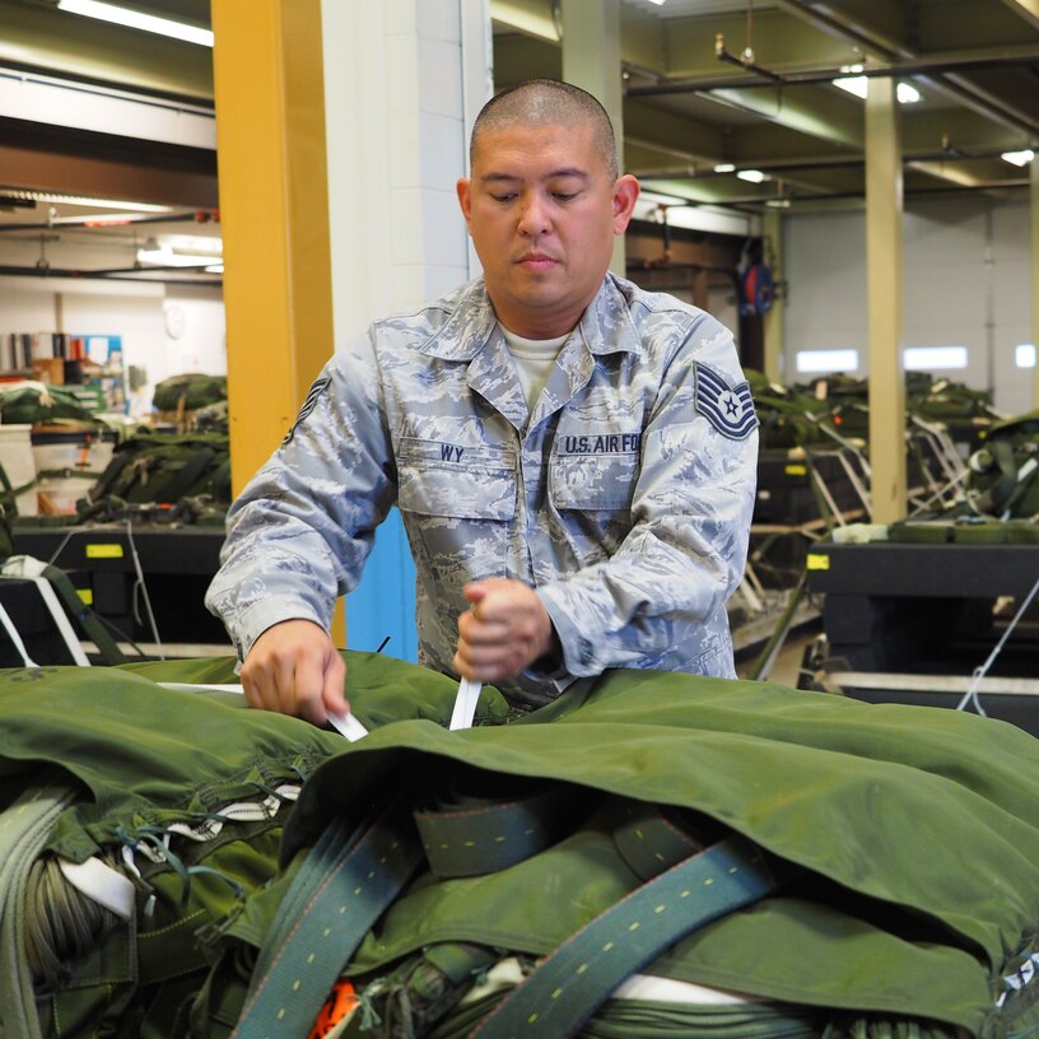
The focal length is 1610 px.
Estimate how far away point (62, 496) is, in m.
10.344
